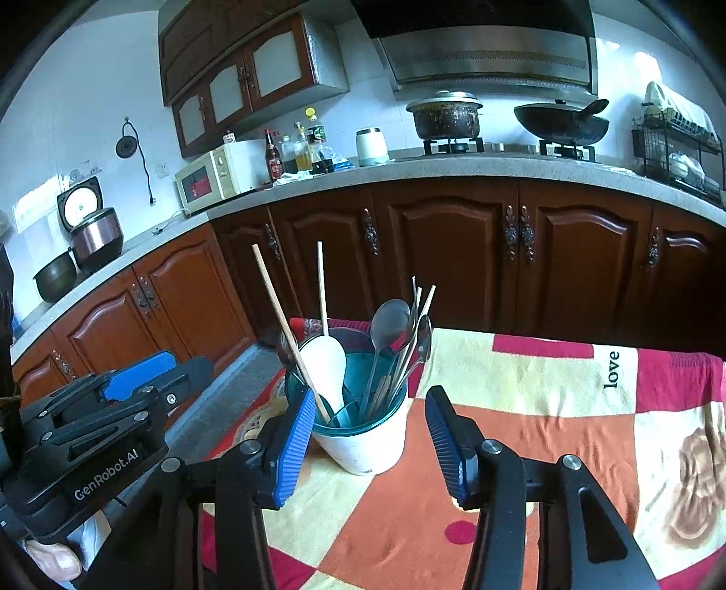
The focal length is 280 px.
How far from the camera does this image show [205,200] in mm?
1217

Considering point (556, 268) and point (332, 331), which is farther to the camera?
point (556, 268)

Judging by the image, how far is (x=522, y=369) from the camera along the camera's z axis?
1.127 feet

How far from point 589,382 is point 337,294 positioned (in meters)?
0.837

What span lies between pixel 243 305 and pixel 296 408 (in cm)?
134.0

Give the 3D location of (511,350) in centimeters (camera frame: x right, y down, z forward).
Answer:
(20.6, 3.9, 35.9)

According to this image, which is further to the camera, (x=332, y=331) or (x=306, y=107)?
(x=306, y=107)

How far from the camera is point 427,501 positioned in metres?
0.258

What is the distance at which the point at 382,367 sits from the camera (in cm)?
29.3

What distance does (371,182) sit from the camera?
69.8cm

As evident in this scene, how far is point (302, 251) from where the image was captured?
949 millimetres

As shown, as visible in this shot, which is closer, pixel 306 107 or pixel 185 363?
pixel 185 363

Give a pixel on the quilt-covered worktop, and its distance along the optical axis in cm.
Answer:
(545, 409), 30.8 cm

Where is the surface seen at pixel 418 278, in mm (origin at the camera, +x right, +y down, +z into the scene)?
(158, -133, 825)

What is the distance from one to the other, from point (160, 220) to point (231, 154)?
609 mm

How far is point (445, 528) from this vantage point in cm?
22.6

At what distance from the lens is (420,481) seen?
0.923 feet

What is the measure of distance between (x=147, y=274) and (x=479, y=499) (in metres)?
1.191
